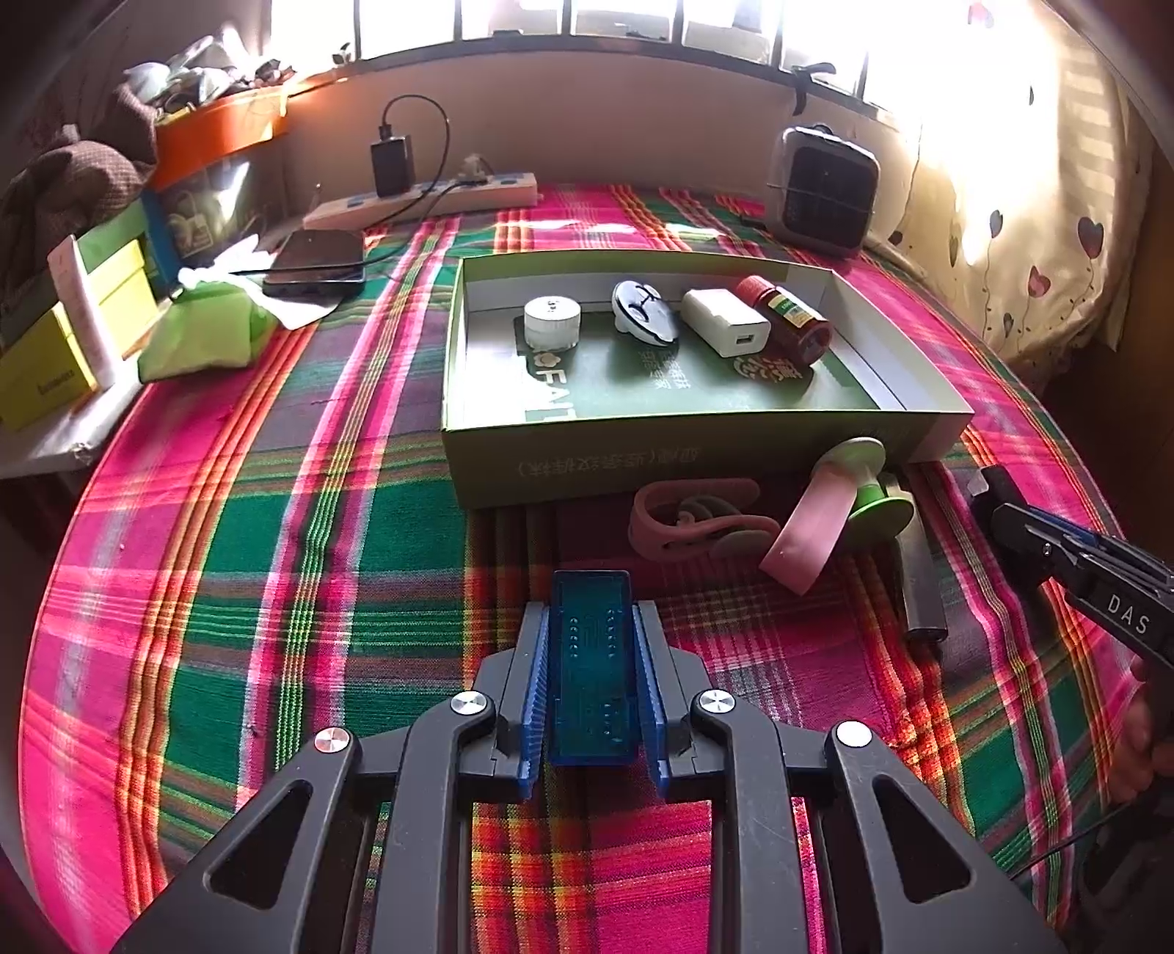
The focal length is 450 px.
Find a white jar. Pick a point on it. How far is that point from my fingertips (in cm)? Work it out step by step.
Where the fingertips would meet: pixel (584, 616), depth ~ 13.1 cm
White jar: pixel (552, 321), depth ~ 19.6 cm
Forward = object depth - fingertip depth = 19.6 - 13.1 = 6.5 cm
Right of the fingertips ~ -1.5 cm
Down from the fingertips ~ -11.6 cm
Straight-line distance = sqrt(forward**2 + right**2 + down**2) = sqrt(6.5**2 + (-1.5)**2 + (-11.6)**2) = 13.4 cm
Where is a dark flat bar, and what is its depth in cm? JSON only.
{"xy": [921, 573], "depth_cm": 13.2}
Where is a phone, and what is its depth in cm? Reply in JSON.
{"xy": [316, 265], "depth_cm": 24.7}
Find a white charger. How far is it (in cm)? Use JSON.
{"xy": [725, 321], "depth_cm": 20.3}
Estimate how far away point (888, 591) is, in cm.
13.8
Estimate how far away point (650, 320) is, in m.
0.20
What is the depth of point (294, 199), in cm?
43.9
